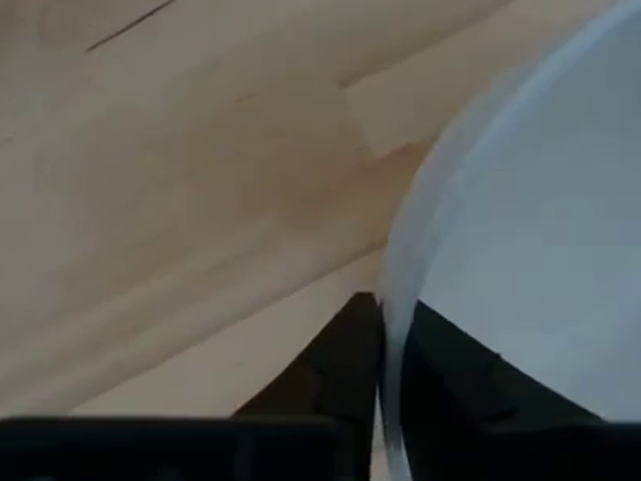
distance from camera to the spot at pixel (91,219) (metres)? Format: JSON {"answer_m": 0.140}
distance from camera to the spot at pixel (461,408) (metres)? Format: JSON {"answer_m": 0.062}
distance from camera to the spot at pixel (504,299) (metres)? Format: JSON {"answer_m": 0.123}
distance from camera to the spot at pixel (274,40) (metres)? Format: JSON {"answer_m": 0.133}
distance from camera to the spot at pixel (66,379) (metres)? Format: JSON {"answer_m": 0.155}
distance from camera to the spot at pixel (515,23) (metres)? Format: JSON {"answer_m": 0.140}
